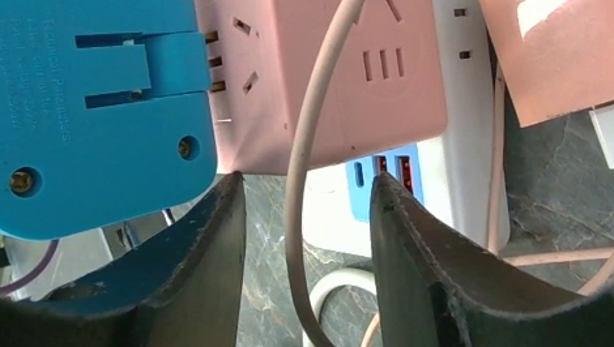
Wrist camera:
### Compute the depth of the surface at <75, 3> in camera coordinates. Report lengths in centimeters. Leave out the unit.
11.8

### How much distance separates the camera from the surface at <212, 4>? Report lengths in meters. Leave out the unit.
0.143

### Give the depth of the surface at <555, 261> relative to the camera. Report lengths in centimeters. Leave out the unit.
17.8

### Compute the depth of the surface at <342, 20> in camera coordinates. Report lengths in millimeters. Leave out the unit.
115

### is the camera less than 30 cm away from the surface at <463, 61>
Yes.

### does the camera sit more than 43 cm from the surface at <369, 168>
No.

